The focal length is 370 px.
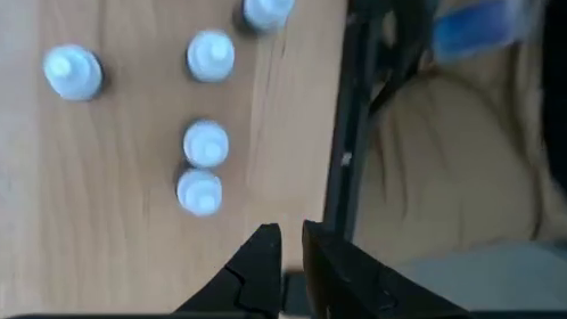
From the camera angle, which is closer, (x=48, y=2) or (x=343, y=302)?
(x=343, y=302)

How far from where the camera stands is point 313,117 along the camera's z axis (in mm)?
183

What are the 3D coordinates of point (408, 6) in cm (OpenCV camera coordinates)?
(5.5, -6.8, 16.9)

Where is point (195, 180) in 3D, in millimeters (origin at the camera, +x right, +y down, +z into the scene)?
(-33, 8, 135)

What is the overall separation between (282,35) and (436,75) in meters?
0.322

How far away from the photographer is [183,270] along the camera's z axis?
0.174 metres

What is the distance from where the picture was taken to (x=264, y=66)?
0.171 m

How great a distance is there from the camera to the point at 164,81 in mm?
158

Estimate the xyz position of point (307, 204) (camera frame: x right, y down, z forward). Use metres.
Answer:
(0.012, 0.023, 0.190)

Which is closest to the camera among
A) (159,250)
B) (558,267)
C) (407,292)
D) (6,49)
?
(407,292)

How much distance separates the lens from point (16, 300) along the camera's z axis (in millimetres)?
151

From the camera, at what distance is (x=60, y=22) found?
0.141 m

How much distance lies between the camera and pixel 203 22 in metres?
0.159

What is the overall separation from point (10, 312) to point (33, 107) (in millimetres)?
91

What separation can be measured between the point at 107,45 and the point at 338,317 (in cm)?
13.7

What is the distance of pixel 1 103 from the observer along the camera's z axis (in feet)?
0.454

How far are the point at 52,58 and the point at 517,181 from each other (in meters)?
0.518

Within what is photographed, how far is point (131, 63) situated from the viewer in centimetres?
15.2

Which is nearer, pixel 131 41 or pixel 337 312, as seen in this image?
pixel 337 312

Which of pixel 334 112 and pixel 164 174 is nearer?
pixel 164 174

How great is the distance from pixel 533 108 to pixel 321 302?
47.2cm

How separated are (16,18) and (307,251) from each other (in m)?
0.141

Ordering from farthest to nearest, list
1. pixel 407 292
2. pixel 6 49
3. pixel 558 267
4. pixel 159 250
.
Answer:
pixel 558 267 > pixel 159 250 > pixel 6 49 > pixel 407 292
